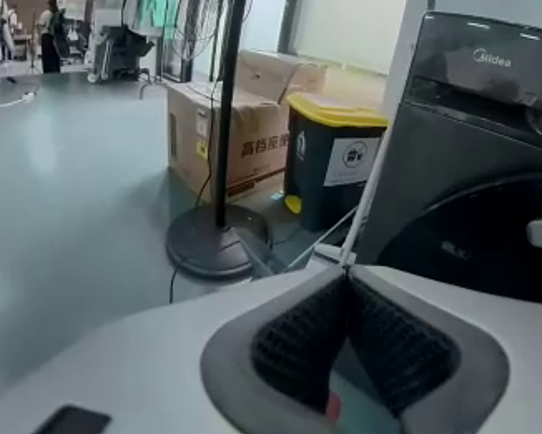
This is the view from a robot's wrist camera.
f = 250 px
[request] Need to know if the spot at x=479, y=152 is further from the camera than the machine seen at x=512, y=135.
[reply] Yes.
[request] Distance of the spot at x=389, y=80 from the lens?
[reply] The camera is 89.0 centimetres from the spot at x=389, y=80.
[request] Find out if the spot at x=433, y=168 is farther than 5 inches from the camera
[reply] Yes.
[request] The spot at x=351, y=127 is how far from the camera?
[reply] It's roughly 87.0 centimetres from the lens.
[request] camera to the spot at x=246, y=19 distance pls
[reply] It's about 177.8 centimetres away.
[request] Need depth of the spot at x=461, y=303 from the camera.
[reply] Somewhere near 6.9 centimetres.
